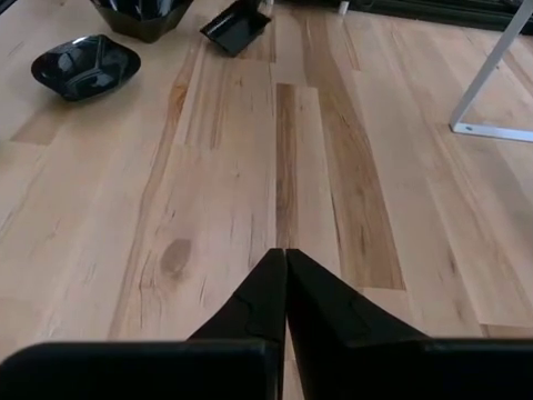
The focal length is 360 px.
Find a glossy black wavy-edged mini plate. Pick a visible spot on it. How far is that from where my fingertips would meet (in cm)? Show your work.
Where the fingertips would meet: at (289, 262), depth ~ 10.9 cm
Glossy black wavy-edged mini plate: at (90, 65), depth ~ 34.5 cm
Ahead = object depth - fingertip depth = 34.5 - 10.9 = 23.6 cm
Right of the fingertips ~ -16.9 cm
Down from the fingertips ~ -15.0 cm
Straight-line distance = sqrt(ahead**2 + right**2 + down**2) = sqrt(23.6**2 + (-16.9)**2 + (-15.0)**2) = 32.7 cm
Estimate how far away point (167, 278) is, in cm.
22.5
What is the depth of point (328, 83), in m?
0.392
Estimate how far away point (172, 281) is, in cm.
22.3
